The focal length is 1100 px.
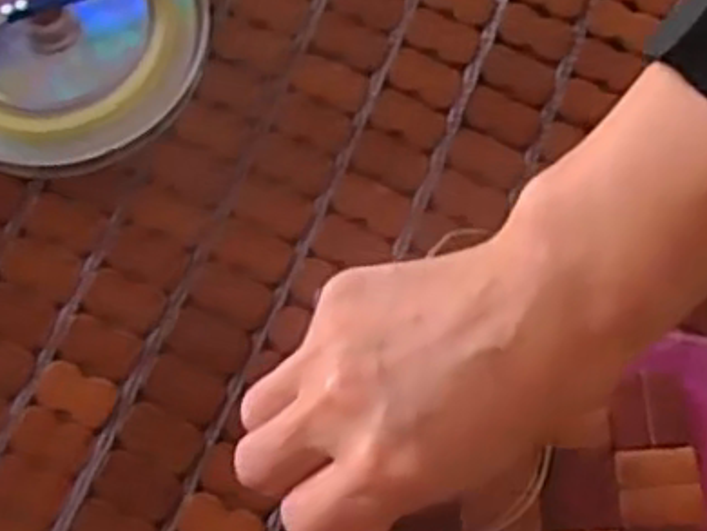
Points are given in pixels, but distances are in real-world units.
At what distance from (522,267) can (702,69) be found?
2.80 inches

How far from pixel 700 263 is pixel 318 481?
12.5 centimetres

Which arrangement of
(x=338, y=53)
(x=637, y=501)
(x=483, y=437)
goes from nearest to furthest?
1. (x=483, y=437)
2. (x=637, y=501)
3. (x=338, y=53)

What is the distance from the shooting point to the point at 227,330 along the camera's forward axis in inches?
15.47

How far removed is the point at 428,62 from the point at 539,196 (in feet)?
0.403

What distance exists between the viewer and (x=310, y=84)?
1.367ft

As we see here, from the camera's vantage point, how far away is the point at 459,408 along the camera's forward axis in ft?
0.998

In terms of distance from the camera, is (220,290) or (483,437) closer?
(483,437)

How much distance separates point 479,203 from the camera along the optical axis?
0.414 metres

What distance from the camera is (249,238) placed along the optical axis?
0.403 meters

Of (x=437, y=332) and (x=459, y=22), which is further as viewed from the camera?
(x=459, y=22)

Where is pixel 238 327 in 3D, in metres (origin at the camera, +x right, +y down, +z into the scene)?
(-0.041, 0.022, 0.394)

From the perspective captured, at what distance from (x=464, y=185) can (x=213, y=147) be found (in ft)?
0.313

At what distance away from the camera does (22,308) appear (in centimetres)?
38.8

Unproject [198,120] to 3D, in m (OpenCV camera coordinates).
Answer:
(-0.058, -0.054, 0.408)

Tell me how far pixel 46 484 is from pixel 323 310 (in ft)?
0.394

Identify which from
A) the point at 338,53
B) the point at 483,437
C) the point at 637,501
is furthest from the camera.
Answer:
the point at 338,53

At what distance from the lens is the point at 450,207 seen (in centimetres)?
41.4

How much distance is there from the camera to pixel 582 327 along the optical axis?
1.009ft

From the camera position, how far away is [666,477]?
1.257 ft

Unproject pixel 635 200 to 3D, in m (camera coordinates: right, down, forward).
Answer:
(0.076, -0.018, 0.300)

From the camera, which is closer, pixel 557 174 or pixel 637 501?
pixel 557 174
